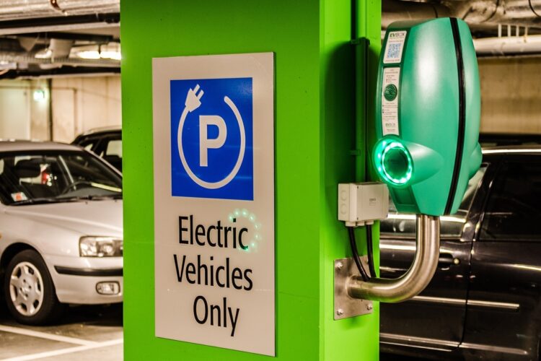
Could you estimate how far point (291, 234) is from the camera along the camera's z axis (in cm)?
508

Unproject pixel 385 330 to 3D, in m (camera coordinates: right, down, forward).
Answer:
(0.75, 0.97, 9.41)

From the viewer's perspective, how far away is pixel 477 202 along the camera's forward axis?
9.23 meters

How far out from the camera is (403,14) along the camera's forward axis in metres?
15.2

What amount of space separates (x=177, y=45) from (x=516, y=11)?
32.1 feet

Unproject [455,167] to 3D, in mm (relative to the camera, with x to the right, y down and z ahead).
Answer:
(594, -41, 4651)

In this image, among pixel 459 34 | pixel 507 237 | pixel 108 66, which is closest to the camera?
pixel 459 34

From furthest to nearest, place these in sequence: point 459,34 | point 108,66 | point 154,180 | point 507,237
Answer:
1. point 108,66
2. point 507,237
3. point 154,180
4. point 459,34

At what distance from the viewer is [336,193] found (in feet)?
16.6

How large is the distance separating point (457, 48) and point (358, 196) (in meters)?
0.71

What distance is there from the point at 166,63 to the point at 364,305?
3.90ft

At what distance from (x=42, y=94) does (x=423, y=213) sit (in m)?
28.6

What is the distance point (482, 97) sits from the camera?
23.5m

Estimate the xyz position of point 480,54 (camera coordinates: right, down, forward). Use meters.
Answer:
(2.94, -1.76, 20.23)

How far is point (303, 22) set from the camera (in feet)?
16.3

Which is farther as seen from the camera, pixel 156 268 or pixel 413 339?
pixel 413 339

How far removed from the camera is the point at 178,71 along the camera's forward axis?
548cm

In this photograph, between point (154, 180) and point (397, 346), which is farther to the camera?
point (397, 346)

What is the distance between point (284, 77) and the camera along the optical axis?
506 centimetres

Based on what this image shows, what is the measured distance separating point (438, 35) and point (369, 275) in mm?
1102

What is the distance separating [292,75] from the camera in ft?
16.5

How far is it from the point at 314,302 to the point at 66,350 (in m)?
6.44
